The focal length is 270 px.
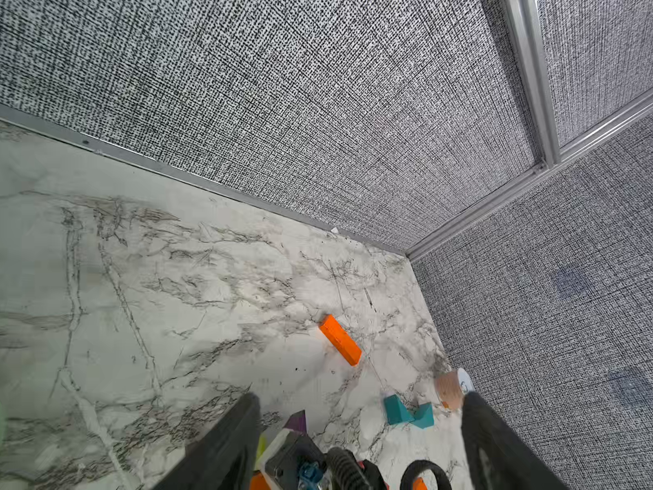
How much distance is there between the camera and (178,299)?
33.3cm

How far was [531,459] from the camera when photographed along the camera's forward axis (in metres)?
0.059

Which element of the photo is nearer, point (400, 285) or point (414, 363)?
point (414, 363)

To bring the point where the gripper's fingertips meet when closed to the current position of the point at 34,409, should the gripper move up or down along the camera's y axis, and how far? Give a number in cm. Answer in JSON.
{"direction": "down", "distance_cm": 6.3}

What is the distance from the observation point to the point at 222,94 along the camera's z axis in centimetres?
38.2

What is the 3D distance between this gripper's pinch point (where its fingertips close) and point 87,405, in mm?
264

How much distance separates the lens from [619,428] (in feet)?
1.619

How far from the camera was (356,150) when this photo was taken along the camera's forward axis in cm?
51.2

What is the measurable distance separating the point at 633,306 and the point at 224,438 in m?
0.808

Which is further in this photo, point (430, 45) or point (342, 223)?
point (342, 223)

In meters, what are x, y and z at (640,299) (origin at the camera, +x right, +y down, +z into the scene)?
(0.660, 0.107, 0.506)

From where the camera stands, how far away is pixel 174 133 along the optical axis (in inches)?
15.96

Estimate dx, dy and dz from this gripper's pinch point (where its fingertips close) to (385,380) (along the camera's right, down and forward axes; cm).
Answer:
(10.3, 18.7, 41.0)

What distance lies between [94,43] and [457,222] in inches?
31.45

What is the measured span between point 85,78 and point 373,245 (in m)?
0.579

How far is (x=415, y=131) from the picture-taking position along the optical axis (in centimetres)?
50.8

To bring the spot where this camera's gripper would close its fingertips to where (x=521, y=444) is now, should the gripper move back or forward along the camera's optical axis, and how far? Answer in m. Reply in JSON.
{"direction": "back", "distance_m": 0.030}

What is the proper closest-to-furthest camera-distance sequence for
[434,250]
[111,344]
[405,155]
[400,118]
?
[111,344]
[400,118]
[405,155]
[434,250]

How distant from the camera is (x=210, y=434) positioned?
0.254 feet

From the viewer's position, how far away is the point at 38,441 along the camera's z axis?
0.725ft

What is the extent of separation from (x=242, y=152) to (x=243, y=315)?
0.239 m

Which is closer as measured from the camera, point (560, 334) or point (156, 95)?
point (156, 95)

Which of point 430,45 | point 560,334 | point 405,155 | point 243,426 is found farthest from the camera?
point 560,334

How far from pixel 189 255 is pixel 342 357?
0.275 m

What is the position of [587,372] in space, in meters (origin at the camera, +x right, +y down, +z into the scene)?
(0.576, 0.264, 0.542)

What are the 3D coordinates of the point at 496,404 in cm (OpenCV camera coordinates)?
(43.2, 37.8, 64.8)

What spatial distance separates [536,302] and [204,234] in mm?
742
